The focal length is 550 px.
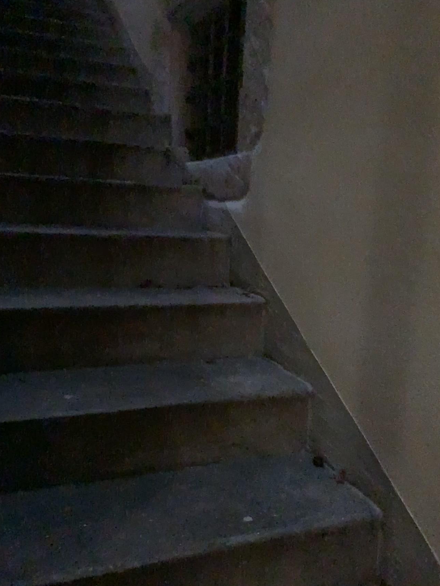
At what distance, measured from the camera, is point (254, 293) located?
1.84 m

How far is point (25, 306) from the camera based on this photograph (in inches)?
59.1

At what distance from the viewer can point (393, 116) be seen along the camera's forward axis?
1.16m

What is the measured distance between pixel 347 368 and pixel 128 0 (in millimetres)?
2979

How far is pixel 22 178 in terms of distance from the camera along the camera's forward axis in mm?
2093

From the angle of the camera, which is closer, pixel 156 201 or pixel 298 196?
pixel 298 196

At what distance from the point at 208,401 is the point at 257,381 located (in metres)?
0.19

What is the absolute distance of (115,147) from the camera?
247cm

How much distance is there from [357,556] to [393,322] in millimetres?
531

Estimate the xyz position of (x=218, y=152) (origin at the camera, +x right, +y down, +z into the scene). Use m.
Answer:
(-0.01, -0.64, 2.49)

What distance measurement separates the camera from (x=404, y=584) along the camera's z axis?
1.18 m

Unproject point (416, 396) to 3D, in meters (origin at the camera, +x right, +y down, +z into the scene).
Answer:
(0.40, 0.21, 1.11)

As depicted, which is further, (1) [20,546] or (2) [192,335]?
(2) [192,335]

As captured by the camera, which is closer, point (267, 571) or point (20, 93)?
point (267, 571)

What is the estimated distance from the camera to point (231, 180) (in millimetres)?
2063

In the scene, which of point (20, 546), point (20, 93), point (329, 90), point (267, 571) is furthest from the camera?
point (20, 93)

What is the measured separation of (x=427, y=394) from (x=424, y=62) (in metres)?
0.65

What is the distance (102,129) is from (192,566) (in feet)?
6.74

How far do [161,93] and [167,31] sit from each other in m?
0.32

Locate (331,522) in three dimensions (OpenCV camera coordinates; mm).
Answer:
(242, 497, 1188)

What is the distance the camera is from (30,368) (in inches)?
59.0

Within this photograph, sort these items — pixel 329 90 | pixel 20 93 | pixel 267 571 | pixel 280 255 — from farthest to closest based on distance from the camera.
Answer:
pixel 20 93
pixel 280 255
pixel 329 90
pixel 267 571

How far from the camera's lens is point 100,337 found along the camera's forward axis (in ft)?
5.18
